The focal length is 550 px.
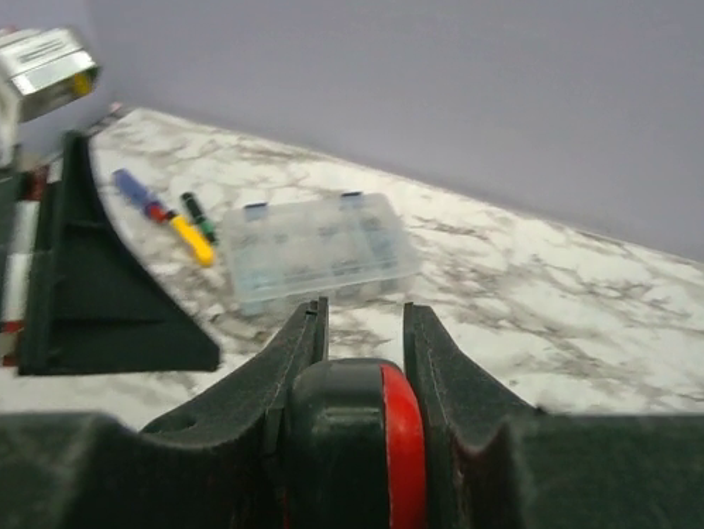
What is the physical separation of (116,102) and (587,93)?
0.725m

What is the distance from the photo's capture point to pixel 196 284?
2.039 ft

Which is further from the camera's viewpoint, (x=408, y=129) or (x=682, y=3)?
(x=408, y=129)

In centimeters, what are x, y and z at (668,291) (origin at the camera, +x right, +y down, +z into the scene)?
(39.5, 3.4, 66.1)

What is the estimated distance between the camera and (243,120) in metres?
0.851

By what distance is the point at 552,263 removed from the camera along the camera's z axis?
2.252ft

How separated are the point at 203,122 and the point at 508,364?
59.2cm

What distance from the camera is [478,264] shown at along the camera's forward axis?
0.675 metres

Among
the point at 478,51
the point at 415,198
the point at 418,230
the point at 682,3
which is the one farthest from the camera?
the point at 415,198

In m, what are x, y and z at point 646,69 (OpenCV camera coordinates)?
(0.331, -0.219, 0.587)

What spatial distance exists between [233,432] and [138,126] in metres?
0.866

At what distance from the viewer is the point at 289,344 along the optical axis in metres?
0.112

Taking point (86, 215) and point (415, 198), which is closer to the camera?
point (86, 215)

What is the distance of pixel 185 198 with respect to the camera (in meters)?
0.707

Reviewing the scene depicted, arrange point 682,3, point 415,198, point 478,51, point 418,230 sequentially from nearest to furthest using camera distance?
1. point 682,3
2. point 478,51
3. point 418,230
4. point 415,198

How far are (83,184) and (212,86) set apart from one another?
643mm

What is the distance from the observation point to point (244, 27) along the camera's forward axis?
0.746 m

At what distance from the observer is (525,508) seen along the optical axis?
1.36 inches

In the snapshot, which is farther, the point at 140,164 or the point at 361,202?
the point at 140,164

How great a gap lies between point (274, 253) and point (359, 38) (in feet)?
0.975

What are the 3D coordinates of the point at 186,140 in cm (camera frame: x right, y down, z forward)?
(-24.2, -18.3, 82.7)

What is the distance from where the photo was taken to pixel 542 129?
0.681 metres

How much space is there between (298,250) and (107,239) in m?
0.390
